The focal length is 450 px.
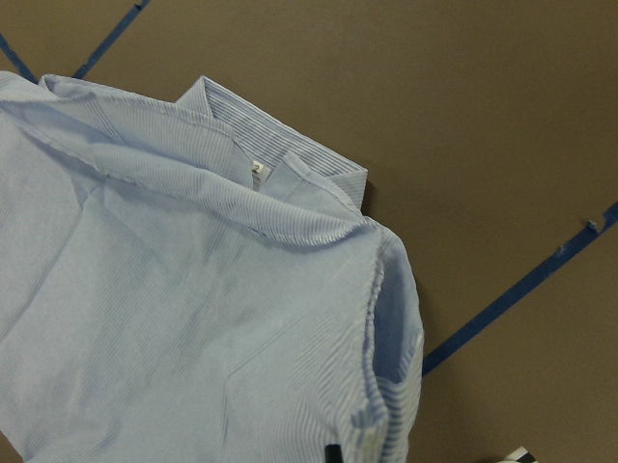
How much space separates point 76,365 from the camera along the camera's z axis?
35.0cm

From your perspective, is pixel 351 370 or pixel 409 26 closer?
pixel 351 370

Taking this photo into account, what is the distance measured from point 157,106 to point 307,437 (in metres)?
0.25

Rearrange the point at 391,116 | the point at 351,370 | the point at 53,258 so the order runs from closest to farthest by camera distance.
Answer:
the point at 351,370 < the point at 391,116 < the point at 53,258

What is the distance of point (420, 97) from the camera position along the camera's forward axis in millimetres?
329

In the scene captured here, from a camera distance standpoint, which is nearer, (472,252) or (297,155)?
(472,252)

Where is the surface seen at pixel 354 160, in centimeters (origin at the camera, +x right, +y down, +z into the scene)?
(3.4, -5.3, 33.9)

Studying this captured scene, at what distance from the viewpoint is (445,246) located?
0.32 metres

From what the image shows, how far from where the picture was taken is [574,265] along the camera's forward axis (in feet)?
0.97

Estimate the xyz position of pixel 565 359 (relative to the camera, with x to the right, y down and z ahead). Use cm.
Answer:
(16.8, 8.5, 29.4)

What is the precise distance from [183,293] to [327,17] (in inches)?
9.54

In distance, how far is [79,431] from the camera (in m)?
0.34

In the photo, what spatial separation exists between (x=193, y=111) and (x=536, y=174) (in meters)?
0.26

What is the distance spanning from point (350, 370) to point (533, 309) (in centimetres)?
16.1

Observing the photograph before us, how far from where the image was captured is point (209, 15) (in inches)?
14.99

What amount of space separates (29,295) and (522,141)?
15.89 inches

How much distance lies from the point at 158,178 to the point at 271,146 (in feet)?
0.30

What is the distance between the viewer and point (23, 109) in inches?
14.87

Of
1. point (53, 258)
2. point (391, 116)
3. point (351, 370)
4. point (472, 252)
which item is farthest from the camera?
point (53, 258)

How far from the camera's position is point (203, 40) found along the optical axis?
1.248 feet

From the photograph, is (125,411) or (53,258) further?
(53,258)

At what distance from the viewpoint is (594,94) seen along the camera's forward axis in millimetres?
299

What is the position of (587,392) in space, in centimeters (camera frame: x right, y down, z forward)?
(18.1, 10.6, 29.0)
